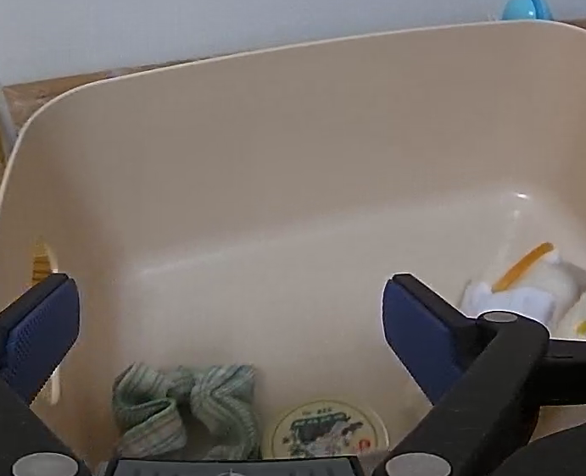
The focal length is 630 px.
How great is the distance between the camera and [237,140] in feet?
1.037

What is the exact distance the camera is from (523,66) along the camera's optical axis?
32.8 cm

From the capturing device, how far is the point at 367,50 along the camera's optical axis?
0.303 m

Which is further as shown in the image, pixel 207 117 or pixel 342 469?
pixel 207 117

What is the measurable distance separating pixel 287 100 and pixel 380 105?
0.051 m

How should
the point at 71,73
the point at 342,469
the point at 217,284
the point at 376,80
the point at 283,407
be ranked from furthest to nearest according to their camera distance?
the point at 71,73 → the point at 217,284 → the point at 376,80 → the point at 283,407 → the point at 342,469

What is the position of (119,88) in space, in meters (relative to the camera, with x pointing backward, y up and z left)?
(-0.281, 0.069, 0.080)

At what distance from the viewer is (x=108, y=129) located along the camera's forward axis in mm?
290

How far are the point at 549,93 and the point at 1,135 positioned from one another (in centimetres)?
33.1

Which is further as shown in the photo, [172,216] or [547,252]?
[172,216]

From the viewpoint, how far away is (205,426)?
250mm

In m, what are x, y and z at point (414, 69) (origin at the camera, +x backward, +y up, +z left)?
(-0.316, 0.085, -0.064)

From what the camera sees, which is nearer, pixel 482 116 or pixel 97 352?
pixel 97 352

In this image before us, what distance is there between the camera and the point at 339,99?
1.039ft

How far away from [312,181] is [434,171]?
7.4 cm

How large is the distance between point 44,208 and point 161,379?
0.292ft

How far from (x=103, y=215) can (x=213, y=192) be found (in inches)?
2.33

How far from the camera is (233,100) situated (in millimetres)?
302

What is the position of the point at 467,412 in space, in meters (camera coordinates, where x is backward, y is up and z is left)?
(-0.079, -0.023, -0.023)

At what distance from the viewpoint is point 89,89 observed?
0.275 meters

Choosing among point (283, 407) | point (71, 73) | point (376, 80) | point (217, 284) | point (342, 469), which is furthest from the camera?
point (71, 73)

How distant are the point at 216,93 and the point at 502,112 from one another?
165 mm

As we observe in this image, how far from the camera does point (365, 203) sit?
365 mm
